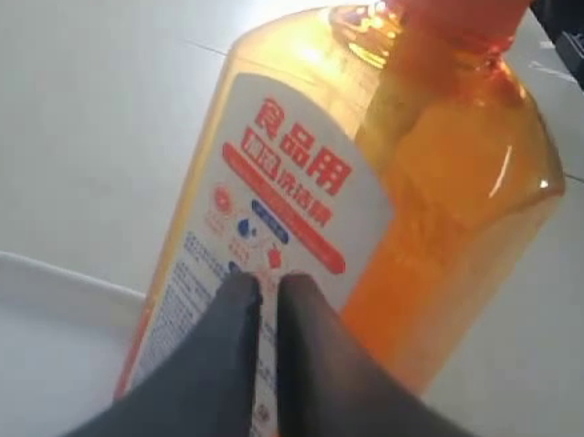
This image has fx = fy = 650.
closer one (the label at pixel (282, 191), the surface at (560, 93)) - the label at pixel (282, 191)
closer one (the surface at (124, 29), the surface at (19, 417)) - the surface at (19, 417)
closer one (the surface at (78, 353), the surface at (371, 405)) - the surface at (371, 405)
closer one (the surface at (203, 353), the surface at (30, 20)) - the surface at (203, 353)
